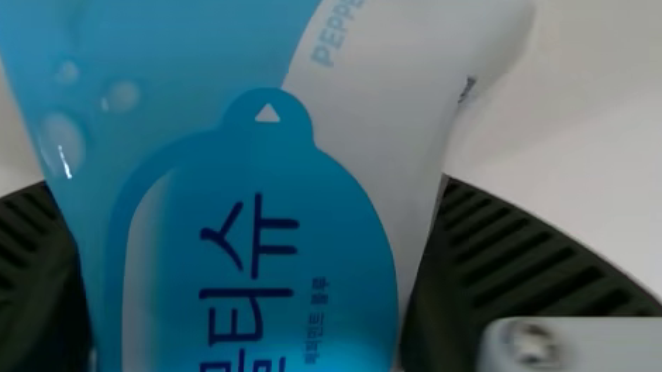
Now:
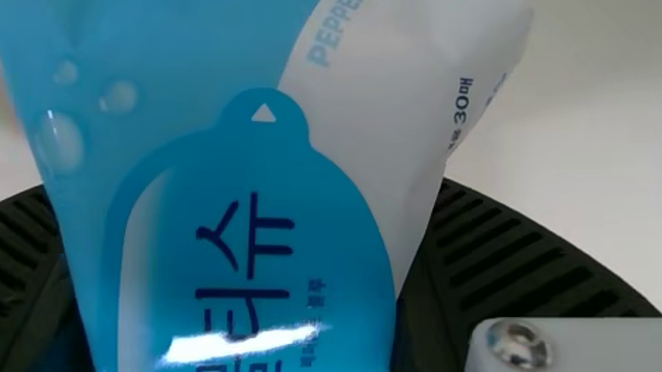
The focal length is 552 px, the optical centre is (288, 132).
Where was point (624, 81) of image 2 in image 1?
out of view
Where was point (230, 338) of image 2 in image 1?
moved
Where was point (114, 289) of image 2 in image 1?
moved
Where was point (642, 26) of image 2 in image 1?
out of view
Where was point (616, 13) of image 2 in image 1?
out of view
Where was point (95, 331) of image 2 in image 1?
moved
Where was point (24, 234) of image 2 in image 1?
on the gripper
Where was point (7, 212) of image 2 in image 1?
on the gripper
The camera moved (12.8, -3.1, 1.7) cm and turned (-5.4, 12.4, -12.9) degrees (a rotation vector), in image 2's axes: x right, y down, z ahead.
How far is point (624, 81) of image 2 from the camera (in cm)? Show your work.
Match in image 1: out of view, so can't triangulate
Estimated depth ≈ 15.3 cm
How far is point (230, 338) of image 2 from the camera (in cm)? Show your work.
Match in image 1: it moved, so can't triangulate
Estimated depth ≈ 8.2 cm
